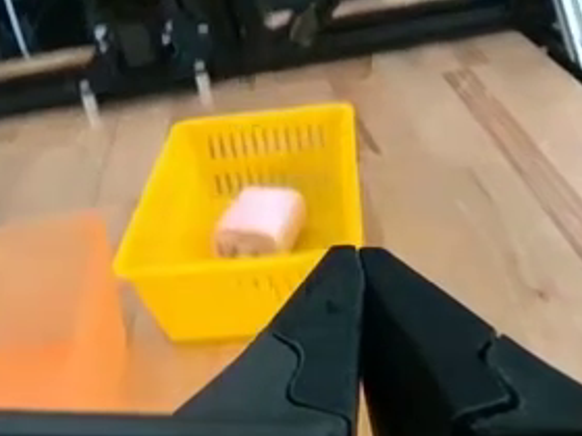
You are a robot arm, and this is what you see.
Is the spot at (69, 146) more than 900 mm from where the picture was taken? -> No
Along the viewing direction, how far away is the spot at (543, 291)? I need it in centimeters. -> ~33.8 cm
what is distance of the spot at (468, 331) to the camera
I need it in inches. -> ~3.0 in
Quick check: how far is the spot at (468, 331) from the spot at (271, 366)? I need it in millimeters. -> ~23 mm
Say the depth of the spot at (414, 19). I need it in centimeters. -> ~63.9 cm
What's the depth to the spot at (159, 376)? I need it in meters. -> ~0.326 m
